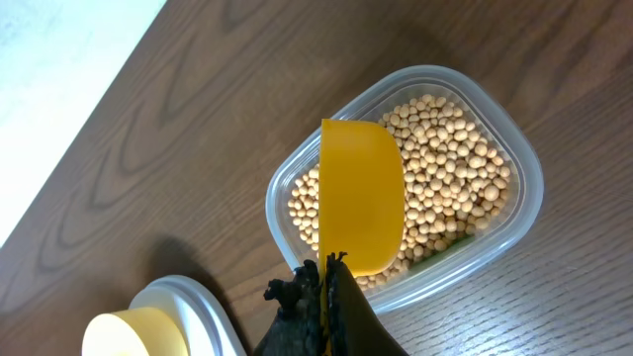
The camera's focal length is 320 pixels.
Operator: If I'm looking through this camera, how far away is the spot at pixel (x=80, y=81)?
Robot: The spot at pixel (x=80, y=81) sits about 39.9 centimeters away.
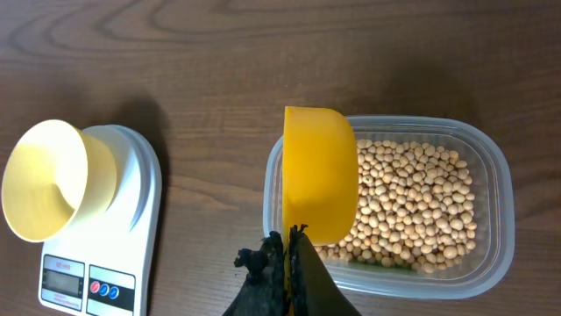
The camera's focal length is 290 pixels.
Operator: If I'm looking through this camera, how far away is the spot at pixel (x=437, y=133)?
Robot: The spot at pixel (x=437, y=133) sits about 19.8 centimeters away.
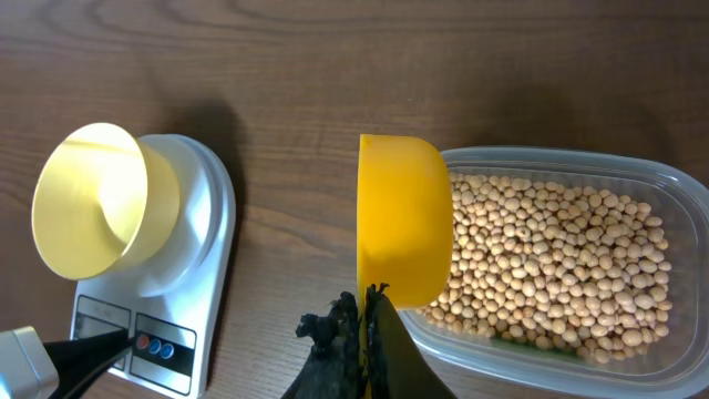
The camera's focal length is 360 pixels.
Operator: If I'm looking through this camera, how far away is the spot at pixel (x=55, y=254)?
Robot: The spot at pixel (x=55, y=254) sits about 28.4 centimeters away.
